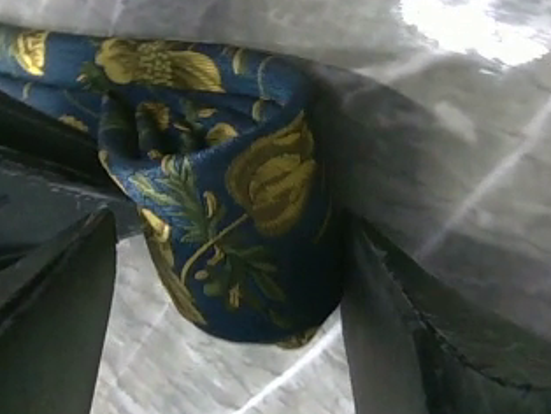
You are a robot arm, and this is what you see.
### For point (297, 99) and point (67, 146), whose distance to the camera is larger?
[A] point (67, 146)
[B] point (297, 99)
[A]

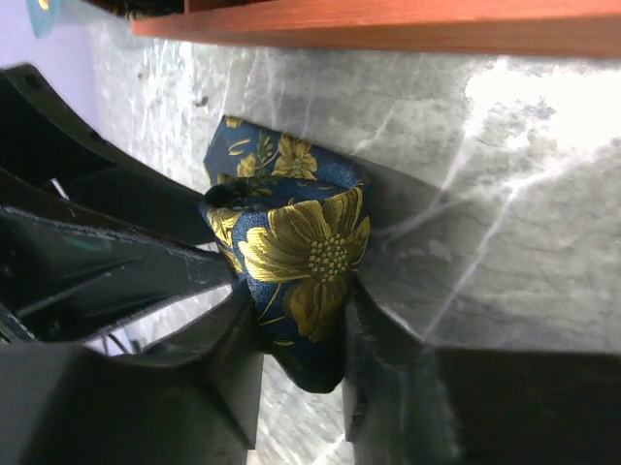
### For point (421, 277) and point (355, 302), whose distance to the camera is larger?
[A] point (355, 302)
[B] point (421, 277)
[B]

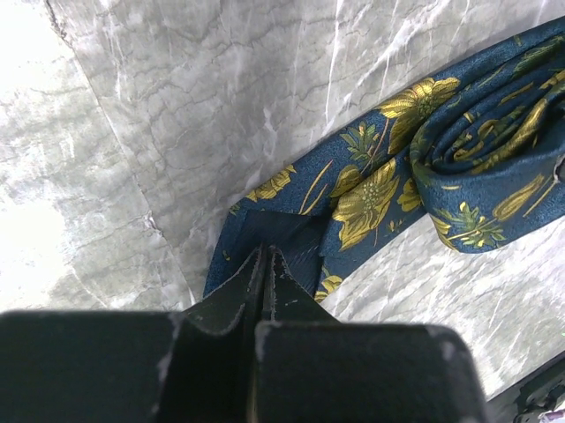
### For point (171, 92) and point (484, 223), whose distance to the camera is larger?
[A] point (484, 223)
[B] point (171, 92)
[A]

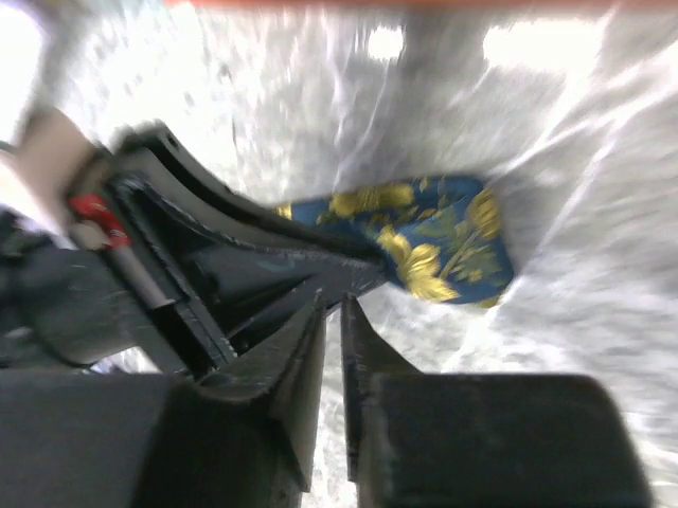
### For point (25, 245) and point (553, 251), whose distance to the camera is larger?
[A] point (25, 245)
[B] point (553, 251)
[B]

